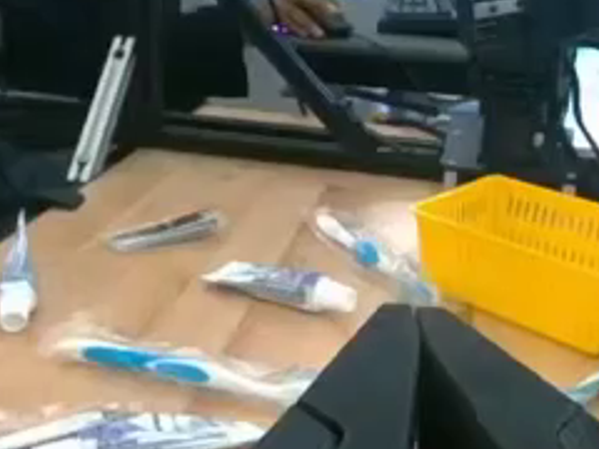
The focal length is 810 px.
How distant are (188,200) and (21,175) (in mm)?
154

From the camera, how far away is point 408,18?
44.84 inches

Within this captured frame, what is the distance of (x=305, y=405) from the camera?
0.247ft

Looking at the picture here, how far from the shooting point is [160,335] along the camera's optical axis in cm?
47.6

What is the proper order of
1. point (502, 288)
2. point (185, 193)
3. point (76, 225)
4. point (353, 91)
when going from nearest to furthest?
point (502, 288) < point (76, 225) < point (185, 193) < point (353, 91)

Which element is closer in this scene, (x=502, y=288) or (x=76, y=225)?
(x=502, y=288)

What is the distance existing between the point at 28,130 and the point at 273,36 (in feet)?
0.92

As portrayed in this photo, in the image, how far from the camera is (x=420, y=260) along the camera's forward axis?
1.757ft

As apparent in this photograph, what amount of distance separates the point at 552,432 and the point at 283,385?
0.35 metres

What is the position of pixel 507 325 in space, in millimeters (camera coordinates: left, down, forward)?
(-130, 63, 498)

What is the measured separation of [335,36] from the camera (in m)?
1.10

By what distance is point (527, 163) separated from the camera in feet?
2.42

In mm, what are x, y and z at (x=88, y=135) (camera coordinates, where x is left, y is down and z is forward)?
(187, -80, 734)

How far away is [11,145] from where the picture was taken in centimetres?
85.0

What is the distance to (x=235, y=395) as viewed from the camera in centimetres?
42.0

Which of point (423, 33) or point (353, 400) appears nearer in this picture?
point (353, 400)

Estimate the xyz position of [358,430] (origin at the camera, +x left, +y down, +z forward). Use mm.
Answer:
(-5, 18, 70)

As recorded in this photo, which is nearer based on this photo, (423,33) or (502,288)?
(502,288)

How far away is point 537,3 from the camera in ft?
1.77

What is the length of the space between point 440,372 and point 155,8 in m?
0.74

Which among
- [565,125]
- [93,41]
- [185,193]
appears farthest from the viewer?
[93,41]

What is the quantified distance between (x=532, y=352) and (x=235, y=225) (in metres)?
0.26
